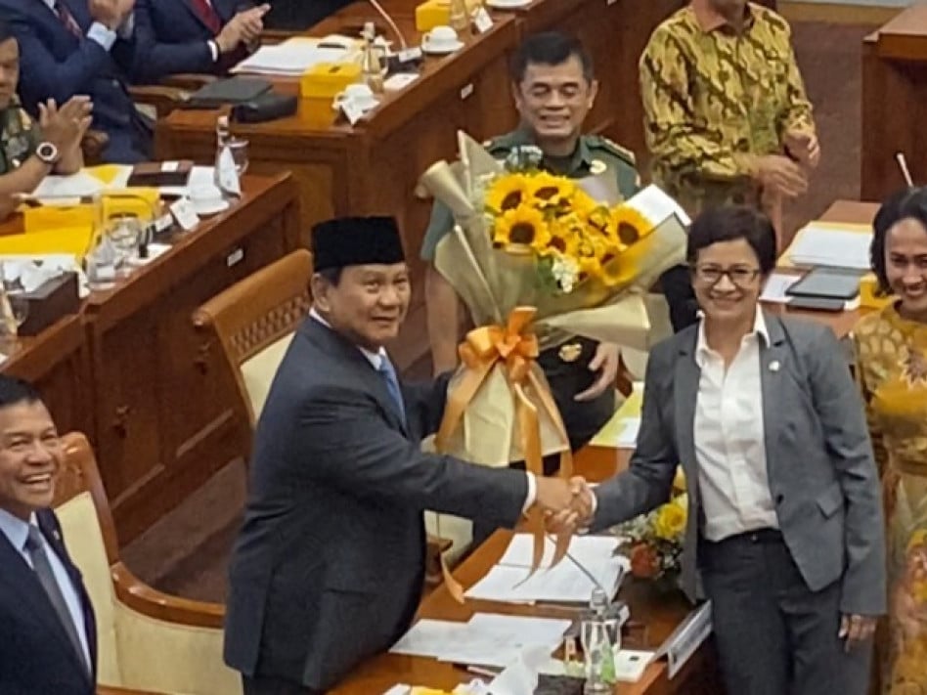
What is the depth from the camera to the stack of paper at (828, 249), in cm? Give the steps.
Edges: (783, 253), (870, 258)
Physical size across the view ≈ 21.5 cm
Size in the image = sqrt((870 - 783)^2 + (258 - 253)^2) = 87 px
Focal length ≈ 5280 px
Distance = focal length * physical size / size in the image = 5280 * 21.5 / 87 = 1304.8 cm
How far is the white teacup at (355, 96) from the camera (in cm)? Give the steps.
Edges: (338, 95), (378, 101)
Physical size across the view ≈ 11.7 cm
Size in the image = sqrt((378 - 338)^2 + (101 - 95)^2) = 40 px
Distance = focal length * physical size / size in the image = 5280 * 11.7 / 40 = 1544.4 cm
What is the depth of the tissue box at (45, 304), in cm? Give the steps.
Edges: (15, 314), (79, 285)
Physical size across the view ≈ 16.8 cm
Size in the image = sqrt((79 - 15)^2 + (314 - 285)^2) = 70 px
Distance = focal length * physical size / size in the image = 5280 * 16.8 / 70 = 1267.2 cm
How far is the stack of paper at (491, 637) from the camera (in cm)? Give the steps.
Edges: (405, 634), (559, 646)
Physical size across the view ≈ 27.9 cm
Size in the image = sqrt((559 - 405)^2 + (646 - 634)^2) = 154 px
Distance = focal length * physical size / size in the image = 5280 * 27.9 / 154 = 956.6 cm
